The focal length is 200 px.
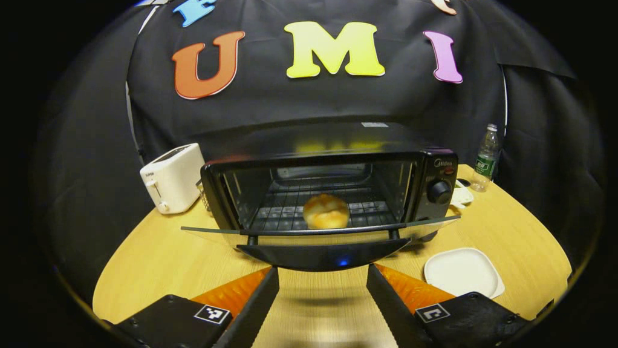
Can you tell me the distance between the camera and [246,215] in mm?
278

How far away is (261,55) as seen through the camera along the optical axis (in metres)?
0.492

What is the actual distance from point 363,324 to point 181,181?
19.47 inches

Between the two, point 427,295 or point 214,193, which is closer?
point 427,295

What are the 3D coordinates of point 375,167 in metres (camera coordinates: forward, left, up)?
(0.375, -0.135, 0.015)

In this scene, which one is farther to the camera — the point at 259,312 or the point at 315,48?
the point at 315,48

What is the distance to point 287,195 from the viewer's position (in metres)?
0.384

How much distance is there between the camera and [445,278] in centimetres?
19.1

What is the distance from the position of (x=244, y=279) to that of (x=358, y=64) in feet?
2.141

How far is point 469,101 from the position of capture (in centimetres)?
52.3

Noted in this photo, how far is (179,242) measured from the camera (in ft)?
1.054

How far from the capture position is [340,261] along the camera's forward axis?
114 millimetres

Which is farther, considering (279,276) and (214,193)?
(279,276)

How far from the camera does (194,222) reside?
1.272 ft

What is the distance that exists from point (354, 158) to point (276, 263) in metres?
0.140

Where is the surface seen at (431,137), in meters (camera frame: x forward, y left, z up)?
(0.603, -0.450, 0.165)

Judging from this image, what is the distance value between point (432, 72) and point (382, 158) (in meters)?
0.603

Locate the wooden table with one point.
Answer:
(152,261)

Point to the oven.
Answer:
[328,191]
